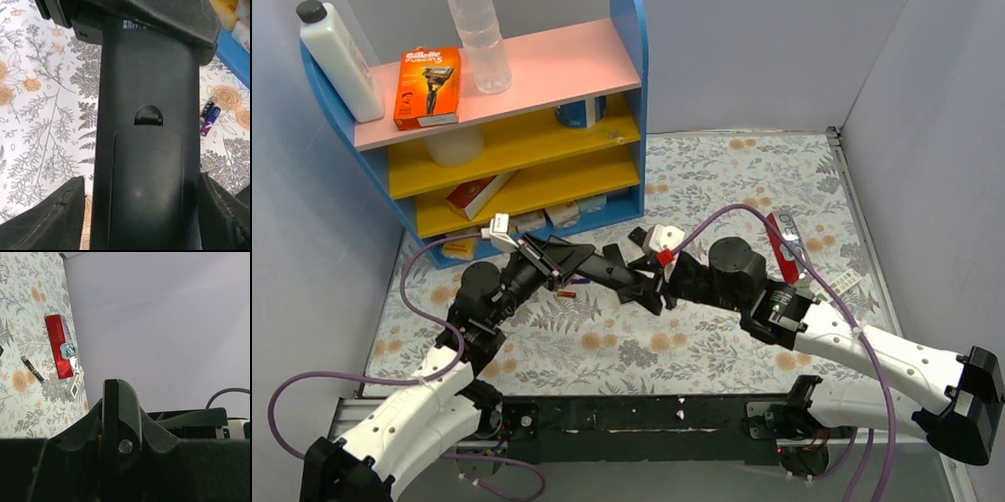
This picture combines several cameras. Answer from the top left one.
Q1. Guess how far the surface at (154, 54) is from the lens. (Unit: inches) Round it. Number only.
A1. 6

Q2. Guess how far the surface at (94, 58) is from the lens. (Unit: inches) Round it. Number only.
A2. 20

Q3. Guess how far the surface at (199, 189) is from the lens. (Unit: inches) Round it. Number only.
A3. 5

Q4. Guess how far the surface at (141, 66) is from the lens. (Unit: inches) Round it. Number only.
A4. 6

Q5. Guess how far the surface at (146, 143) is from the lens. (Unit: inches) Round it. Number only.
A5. 6

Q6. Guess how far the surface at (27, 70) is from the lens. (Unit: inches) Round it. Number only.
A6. 19

